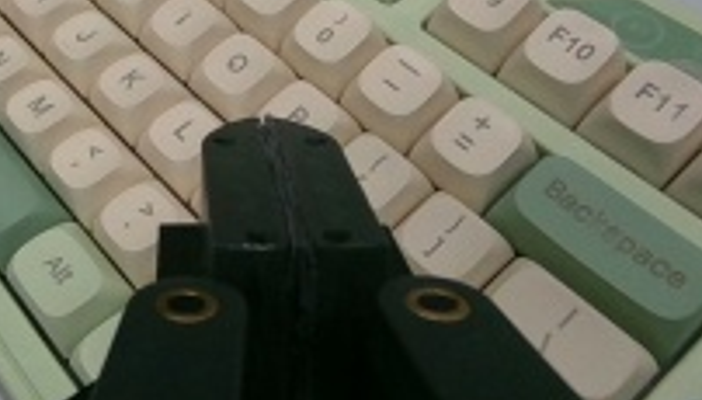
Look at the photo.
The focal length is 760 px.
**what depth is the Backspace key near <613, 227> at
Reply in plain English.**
I'd estimate 138 mm.

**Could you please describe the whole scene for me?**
A black gripper reaches in from the bottom of the view over a keyboard with cream and green keys. The keys carry dark letters and symbols, and the keyboard sits at an angle in a pale green case.

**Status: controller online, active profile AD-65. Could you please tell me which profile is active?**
The active profile is AD-65.

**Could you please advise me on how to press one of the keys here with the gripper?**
Please close the jaws and press straight down gently on the centre of the key, keeping clear of its neighbours.

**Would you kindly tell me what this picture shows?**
The picture shows a close-up of a cream and green keyboard with a black gripper in front of it.

